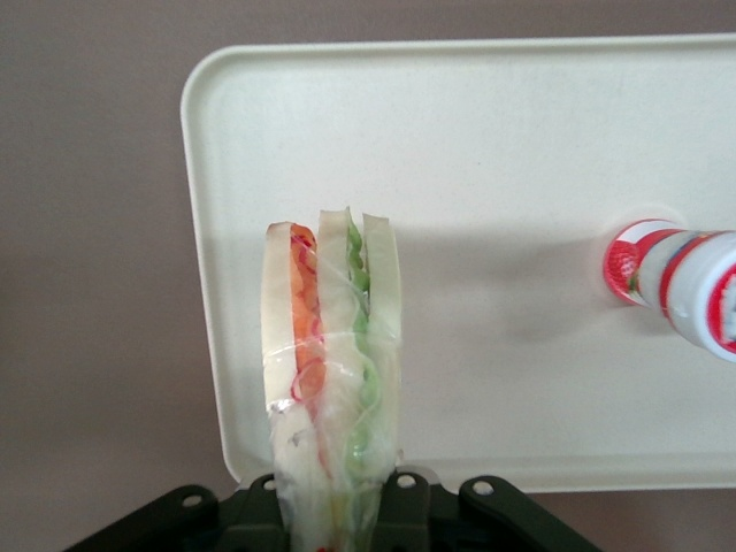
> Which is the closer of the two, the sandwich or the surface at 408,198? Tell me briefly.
Closer: the sandwich
